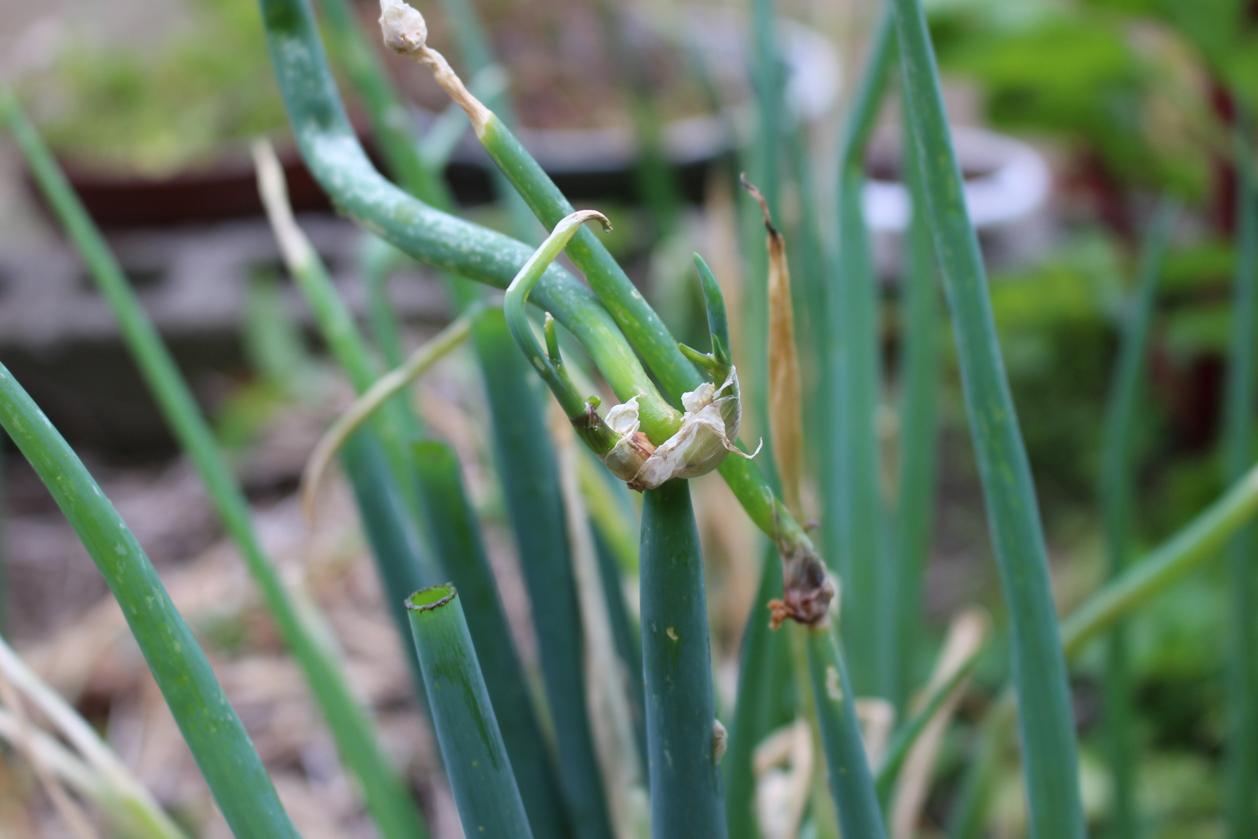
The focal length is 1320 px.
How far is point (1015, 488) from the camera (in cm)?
32.5
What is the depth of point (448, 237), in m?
0.289
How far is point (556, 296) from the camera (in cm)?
26.4
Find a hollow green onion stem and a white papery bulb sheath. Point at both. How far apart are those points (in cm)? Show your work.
Hollow green onion stem: pixel (525, 328), depth ≈ 23.7 cm
White papery bulb sheath: pixel (683, 444), depth ≈ 23.9 cm
Gap in the image plane ≈ 3.5 cm
Depth gap = 23.9 - 23.7 = 0.2 cm
Total distance = √(gap in the image plane² + depth gap²) = √(3.5² + 0.2²) = 3.5 cm
